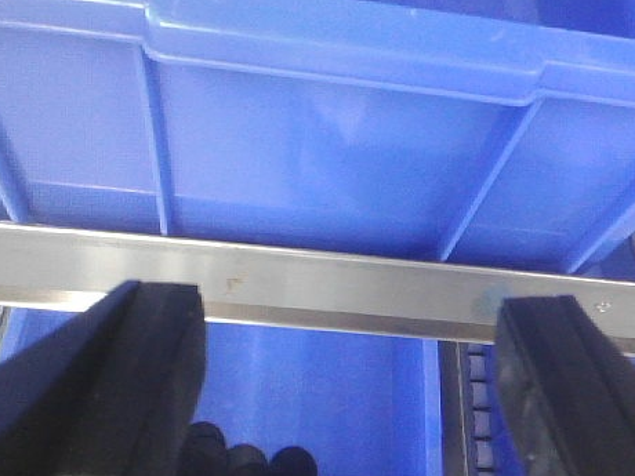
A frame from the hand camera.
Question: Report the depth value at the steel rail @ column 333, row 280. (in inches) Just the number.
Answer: 13.7

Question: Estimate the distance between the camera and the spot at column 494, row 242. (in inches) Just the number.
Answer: 13.1

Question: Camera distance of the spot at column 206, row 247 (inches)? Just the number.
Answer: 12.7

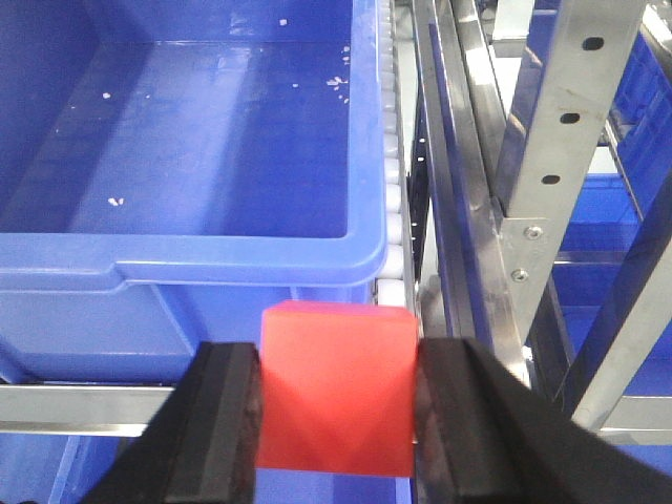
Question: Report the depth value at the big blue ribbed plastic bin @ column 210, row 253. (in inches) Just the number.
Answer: 9.2

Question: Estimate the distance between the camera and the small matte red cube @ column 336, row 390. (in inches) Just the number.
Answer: 4.5

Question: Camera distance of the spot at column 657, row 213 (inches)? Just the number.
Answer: 14.3

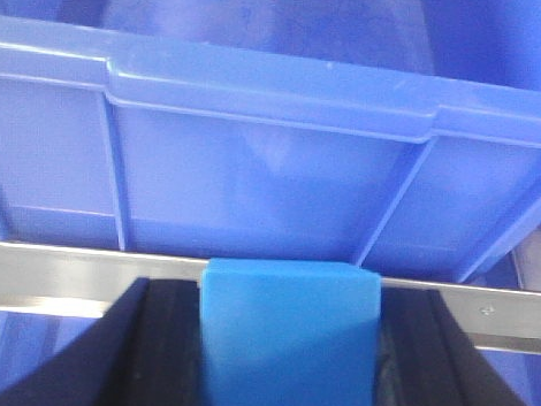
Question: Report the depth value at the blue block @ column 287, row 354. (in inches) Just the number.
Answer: 4.2

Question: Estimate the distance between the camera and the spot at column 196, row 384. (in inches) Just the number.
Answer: 3.9

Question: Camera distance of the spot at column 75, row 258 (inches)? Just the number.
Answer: 13.0

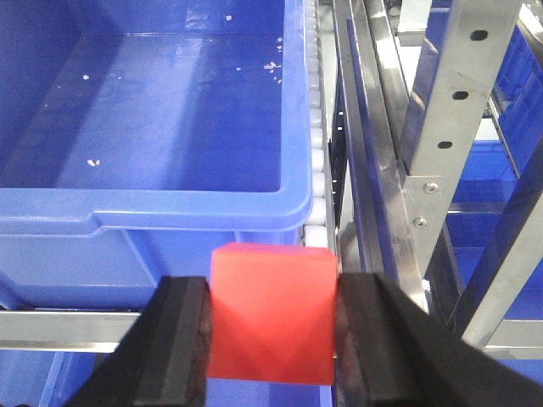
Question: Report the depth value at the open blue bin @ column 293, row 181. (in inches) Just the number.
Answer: 9.5

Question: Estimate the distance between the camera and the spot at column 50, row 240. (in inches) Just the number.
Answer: 10.9

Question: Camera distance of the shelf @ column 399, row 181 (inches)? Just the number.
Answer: 16.6

